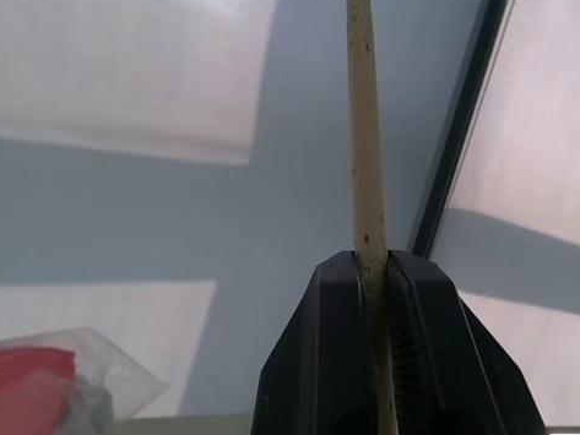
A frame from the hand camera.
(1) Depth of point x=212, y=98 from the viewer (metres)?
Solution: It's about 0.585 m away.
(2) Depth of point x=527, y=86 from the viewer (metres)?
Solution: It's about 0.723 m away.
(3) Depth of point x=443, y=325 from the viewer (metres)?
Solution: It's about 0.067 m away.
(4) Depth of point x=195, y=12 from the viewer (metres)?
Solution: It's about 0.551 m away.
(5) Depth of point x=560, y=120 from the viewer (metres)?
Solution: It's about 0.752 m away.
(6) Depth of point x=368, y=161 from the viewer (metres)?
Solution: It's about 0.095 m away.
